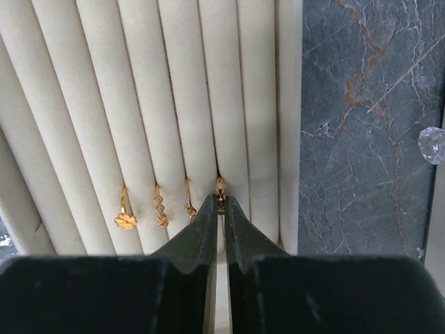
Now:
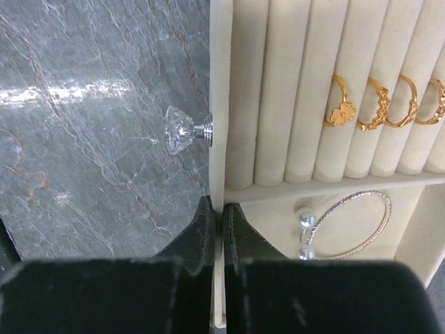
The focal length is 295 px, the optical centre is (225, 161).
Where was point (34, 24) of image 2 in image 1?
out of view
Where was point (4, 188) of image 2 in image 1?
out of view
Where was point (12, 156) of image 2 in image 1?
out of view
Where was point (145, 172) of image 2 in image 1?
hidden
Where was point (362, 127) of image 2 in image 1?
hidden
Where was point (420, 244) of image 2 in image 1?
out of view
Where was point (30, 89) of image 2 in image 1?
out of view
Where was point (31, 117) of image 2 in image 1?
out of view
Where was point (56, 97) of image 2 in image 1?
out of view
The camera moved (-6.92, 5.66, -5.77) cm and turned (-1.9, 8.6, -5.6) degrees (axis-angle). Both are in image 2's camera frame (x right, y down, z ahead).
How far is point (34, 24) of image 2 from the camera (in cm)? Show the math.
In image 1: out of view, so can't triangulate
Depth by eye ≈ 17.1 cm
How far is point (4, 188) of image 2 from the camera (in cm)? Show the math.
In image 1: out of view, so can't triangulate
Depth by eye ≈ 21.4 cm
